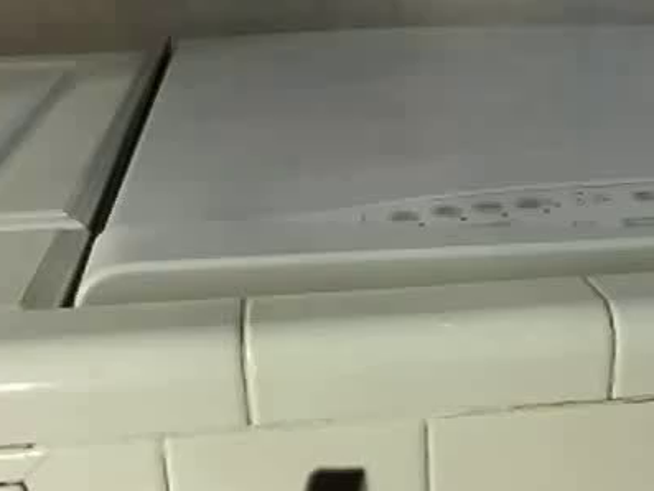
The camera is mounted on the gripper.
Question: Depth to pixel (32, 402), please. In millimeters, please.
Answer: Looking through the camera, pixel (32, 402) is about 511 millimeters away.

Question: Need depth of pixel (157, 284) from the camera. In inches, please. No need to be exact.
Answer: Measured from the camera, pixel (157, 284) is 23 inches away.

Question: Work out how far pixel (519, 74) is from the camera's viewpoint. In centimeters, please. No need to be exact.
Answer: Relative to the camera, pixel (519, 74) sits at a depth of 103 centimeters.

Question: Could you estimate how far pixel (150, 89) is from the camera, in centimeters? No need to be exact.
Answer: The distance between the lens and pixel (150, 89) is 106 centimeters.

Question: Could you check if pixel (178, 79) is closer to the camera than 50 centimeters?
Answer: No.

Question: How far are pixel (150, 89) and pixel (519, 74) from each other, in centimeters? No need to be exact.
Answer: A straight line from pixel (150, 89) to pixel (519, 74) would be 31 centimeters long.

